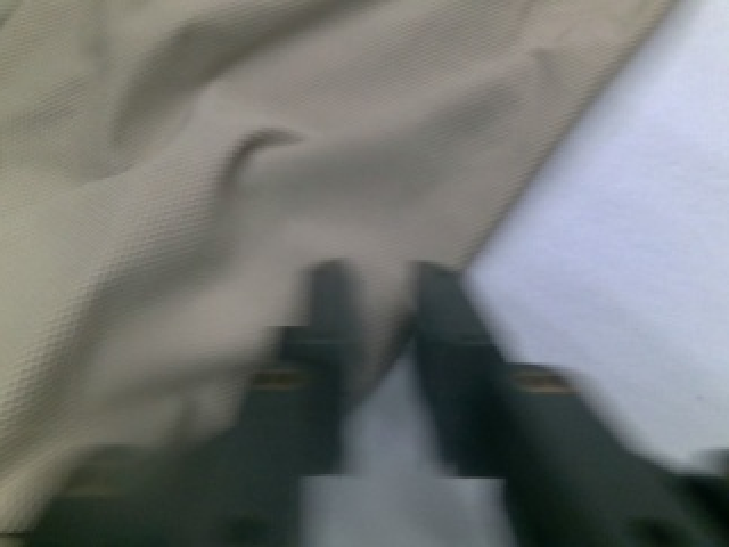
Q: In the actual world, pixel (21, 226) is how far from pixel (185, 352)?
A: Between pixel (21, 226) and pixel (185, 352), the distance is 4 cm.
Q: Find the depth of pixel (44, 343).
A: The distance between the lens and pixel (44, 343) is 9 cm.
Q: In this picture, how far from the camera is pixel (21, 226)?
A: From the viewpoint of this photo, pixel (21, 226) is 10 cm away.
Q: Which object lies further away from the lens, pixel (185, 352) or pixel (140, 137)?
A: Of pixel (185, 352) and pixel (140, 137), the camera is farther from pixel (140, 137).
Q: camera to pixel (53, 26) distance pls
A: By my estimate, pixel (53, 26) is 14 cm from the camera.
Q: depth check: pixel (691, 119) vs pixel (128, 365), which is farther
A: Seen from the camera, of pixel (691, 119) and pixel (128, 365) the further one is pixel (691, 119).
